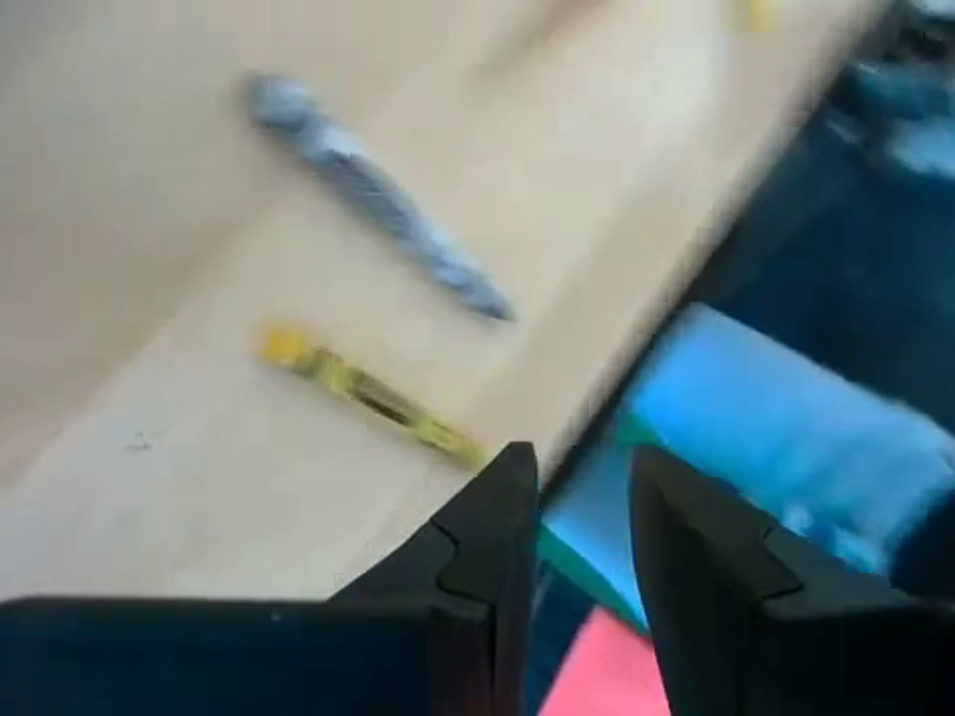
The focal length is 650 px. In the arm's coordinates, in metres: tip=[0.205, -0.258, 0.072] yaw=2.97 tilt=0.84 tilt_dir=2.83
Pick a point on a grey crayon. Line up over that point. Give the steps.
Grey crayon: at (283, 108)
Where the gripper would land: (326, 342)
Offset right in the picture ≈ -0.002 m
Offset up in the picture ≈ 0.055 m
Picture right, in the arm's axes = (cos(yaw), sin(yaw)) = (cos(2.97), sin(2.97)) = (-0.985, 0.171)
Picture up, in the arm's axes = (-sin(yaw), cos(yaw)) = (-0.171, -0.985)
Move = offset right · picture right + offset up · picture up = -0.002 · (-0.985, 0.171) + 0.055 · (-0.171, -0.985) = (-0.007, -0.055) m
Goal = tip + move = (0.205, -0.258) + (-0.007, -0.055) = (0.198, -0.313) m
Length of the move = √((-0.007)² + (-0.055)²) = 0.055 m
Lined up before the move (within 0.02 m)? 0.055 ≥ 0.02, so no
